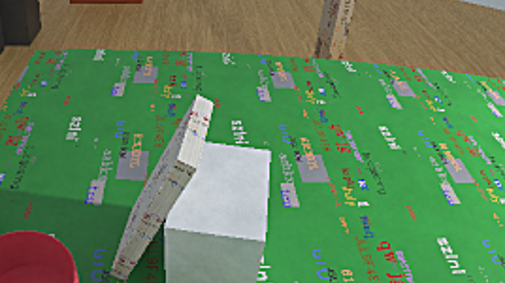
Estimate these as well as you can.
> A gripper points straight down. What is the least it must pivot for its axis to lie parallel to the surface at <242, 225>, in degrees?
approximately 90 degrees
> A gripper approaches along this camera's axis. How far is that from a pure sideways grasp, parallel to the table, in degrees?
approximately 37 degrees
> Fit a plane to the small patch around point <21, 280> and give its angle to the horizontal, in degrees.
approximately 0 degrees
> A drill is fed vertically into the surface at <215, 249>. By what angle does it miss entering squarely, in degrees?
approximately 90 degrees
